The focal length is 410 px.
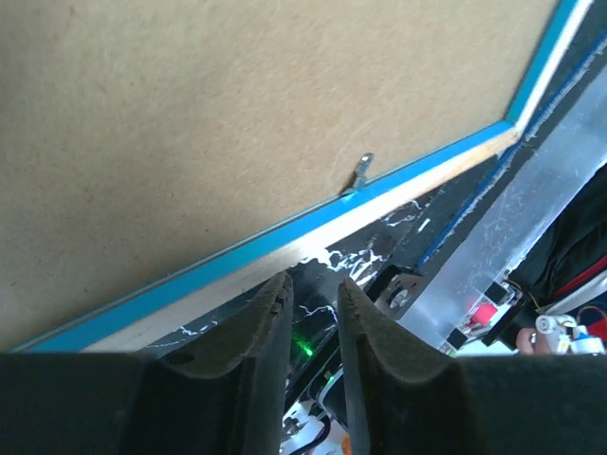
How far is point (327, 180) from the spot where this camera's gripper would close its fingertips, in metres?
0.04

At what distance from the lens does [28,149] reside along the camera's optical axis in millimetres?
83

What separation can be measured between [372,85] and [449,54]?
43 millimetres

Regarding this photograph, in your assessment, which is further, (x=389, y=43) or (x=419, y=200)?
(x=419, y=200)

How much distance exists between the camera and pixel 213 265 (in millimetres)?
140

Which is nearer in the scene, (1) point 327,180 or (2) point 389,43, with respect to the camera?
(2) point 389,43

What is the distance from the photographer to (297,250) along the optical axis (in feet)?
0.53

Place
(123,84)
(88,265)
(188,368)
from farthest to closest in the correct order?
(88,265)
(123,84)
(188,368)

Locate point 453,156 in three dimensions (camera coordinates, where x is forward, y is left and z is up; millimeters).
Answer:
(207, -77, 36)

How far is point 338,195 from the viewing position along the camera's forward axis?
0.17m

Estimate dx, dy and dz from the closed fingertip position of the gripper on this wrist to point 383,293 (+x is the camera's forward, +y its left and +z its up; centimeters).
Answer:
(17.2, -6.0, -3.3)

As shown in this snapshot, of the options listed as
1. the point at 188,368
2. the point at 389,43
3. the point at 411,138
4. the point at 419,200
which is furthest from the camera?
the point at 419,200

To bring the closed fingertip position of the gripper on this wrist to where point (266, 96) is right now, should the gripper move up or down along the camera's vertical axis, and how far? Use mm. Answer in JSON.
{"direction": "up", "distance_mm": 56}

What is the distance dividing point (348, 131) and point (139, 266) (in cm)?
8.5

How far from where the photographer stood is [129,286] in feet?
0.41

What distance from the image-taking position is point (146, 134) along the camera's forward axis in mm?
98

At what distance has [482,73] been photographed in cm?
18.8

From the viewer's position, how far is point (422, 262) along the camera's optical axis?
1.093ft

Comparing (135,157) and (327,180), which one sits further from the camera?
(327,180)

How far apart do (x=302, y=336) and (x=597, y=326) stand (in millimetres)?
878

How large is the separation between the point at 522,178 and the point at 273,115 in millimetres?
339

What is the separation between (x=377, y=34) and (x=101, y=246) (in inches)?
4.09

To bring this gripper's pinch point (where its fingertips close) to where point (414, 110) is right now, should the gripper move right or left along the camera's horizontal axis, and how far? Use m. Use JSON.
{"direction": "right", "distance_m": 0.043}

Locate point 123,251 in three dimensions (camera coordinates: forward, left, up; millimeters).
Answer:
(115, 50, -7)

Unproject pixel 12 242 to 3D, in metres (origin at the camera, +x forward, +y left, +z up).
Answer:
(0.093, 0.064, -0.003)

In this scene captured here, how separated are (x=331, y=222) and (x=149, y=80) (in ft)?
0.30

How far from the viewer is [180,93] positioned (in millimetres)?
98
